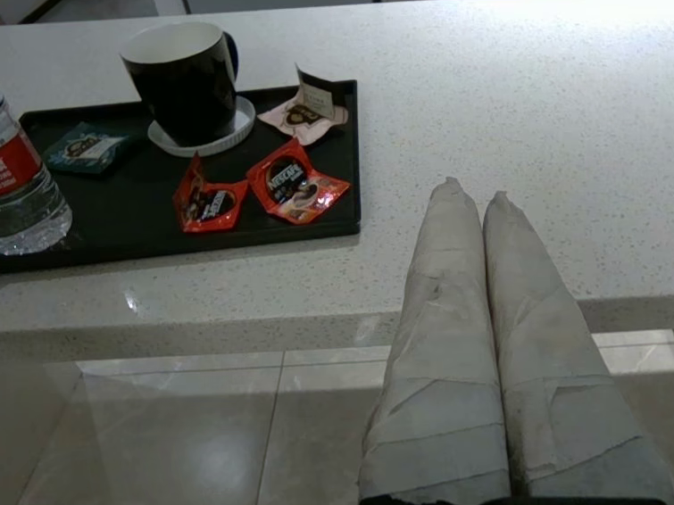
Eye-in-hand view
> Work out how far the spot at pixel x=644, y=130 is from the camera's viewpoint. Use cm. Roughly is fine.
The spot at pixel x=644, y=130 sits about 50 cm away.
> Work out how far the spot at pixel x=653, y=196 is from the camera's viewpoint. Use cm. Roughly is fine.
The spot at pixel x=653, y=196 sits about 43 cm away.
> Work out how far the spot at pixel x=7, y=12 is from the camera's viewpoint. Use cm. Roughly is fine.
The spot at pixel x=7, y=12 sits about 324 cm away.
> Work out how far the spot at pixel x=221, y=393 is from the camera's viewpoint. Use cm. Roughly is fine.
The spot at pixel x=221, y=393 sits about 142 cm away.
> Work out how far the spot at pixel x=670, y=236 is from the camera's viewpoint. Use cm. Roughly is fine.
The spot at pixel x=670, y=236 sits about 39 cm away.
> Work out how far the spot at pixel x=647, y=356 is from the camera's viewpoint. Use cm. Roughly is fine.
The spot at pixel x=647, y=356 sits about 127 cm away.
